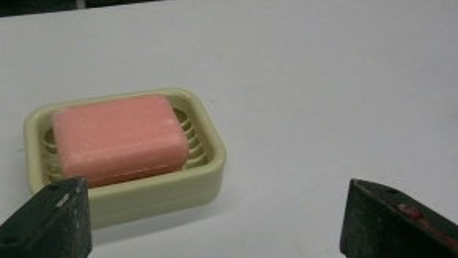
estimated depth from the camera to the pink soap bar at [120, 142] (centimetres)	20.0
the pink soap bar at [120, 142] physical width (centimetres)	7.3
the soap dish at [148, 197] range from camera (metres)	0.207
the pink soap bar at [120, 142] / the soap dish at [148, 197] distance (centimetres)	3.7
